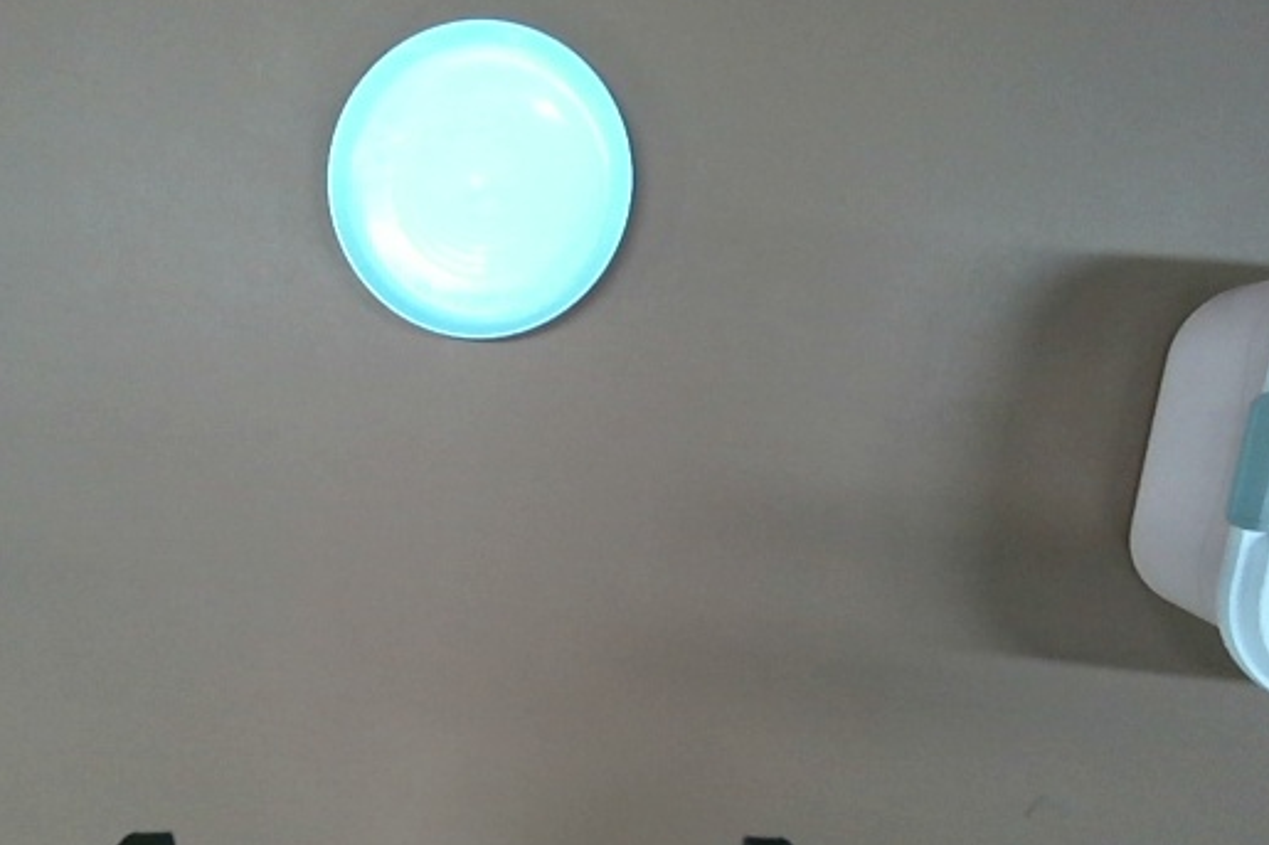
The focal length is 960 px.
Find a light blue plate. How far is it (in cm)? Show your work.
Location: (481, 178)
Edge pixels: (480, 20), (480, 338)
Size in pixels = 338 − 20 = 318 px
Physical size ≈ 18.6 cm
Depth = focal length × physical size ÷ size in pixels = 960 × 18.6 ÷ 318 = 56.2 cm
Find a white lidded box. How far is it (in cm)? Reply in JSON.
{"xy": [1238, 484], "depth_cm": 45.7}
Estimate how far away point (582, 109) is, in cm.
57.0
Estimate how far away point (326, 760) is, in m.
0.67
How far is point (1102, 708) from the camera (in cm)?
62.7
